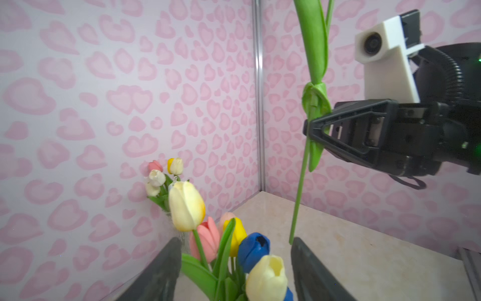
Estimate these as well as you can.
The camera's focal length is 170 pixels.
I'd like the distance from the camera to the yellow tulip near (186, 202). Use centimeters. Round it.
The camera is 15 centimeters from the yellow tulip near (186, 202).
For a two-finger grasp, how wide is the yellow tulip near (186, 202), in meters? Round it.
Around 0.03 meters, I'd say.
